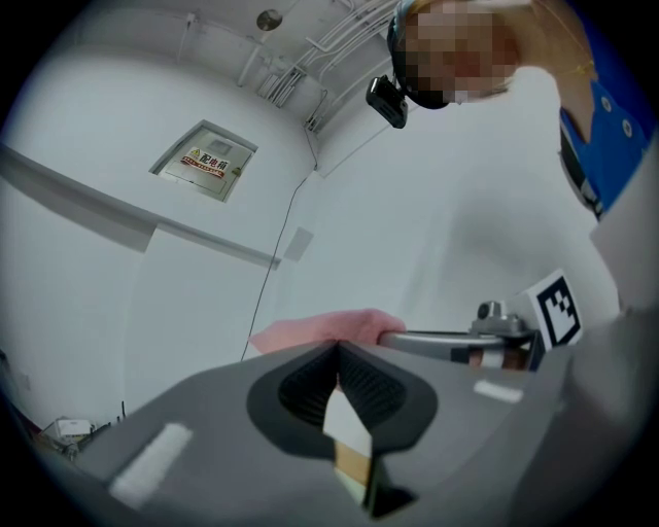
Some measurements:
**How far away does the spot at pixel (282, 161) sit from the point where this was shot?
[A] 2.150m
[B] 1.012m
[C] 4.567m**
[B]

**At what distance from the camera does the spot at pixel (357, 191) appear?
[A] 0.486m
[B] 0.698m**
[B]

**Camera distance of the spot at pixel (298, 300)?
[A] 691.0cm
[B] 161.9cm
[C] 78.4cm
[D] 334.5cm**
[C]

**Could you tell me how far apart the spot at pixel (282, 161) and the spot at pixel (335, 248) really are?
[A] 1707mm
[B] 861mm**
[B]

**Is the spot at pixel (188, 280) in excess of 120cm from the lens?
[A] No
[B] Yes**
[A]

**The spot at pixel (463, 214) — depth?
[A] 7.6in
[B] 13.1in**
[B]

